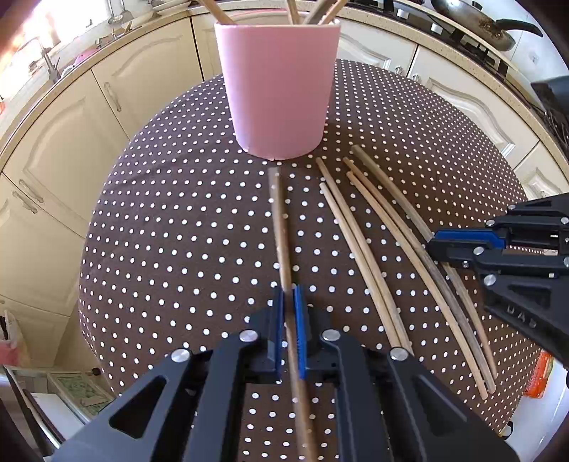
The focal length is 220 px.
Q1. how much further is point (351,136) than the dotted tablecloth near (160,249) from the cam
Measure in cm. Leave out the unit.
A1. 4.5

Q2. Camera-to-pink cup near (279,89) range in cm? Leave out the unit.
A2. 10.9

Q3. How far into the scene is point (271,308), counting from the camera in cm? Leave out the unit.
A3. 9.8

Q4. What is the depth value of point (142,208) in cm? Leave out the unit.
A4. 15.0

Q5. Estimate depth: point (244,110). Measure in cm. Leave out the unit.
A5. 13.0

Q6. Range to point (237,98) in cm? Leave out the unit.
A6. 12.3

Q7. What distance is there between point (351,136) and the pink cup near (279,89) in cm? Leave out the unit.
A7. 9.9

